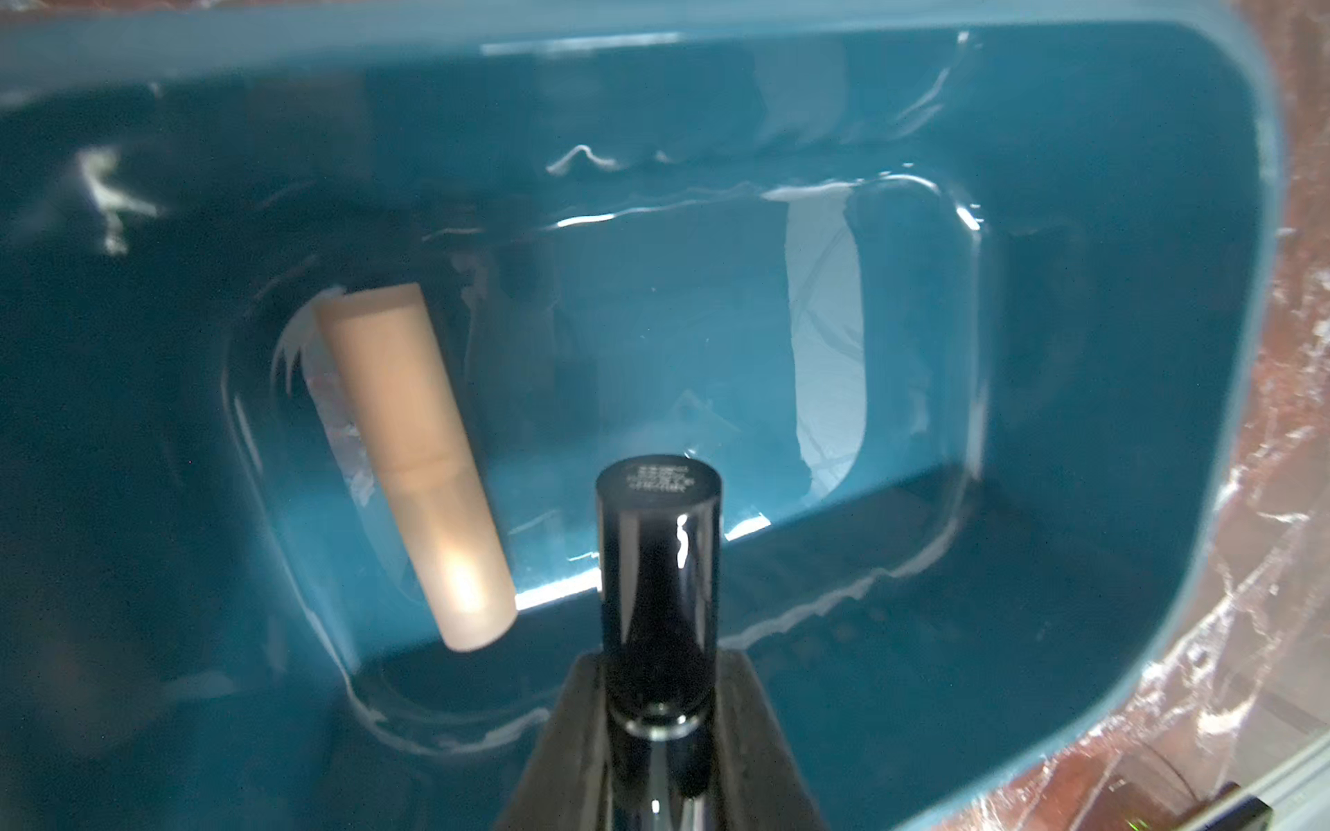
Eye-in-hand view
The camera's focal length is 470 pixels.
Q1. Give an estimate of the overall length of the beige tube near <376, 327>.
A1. 0.084 m

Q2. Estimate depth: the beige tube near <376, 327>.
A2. 0.094 m

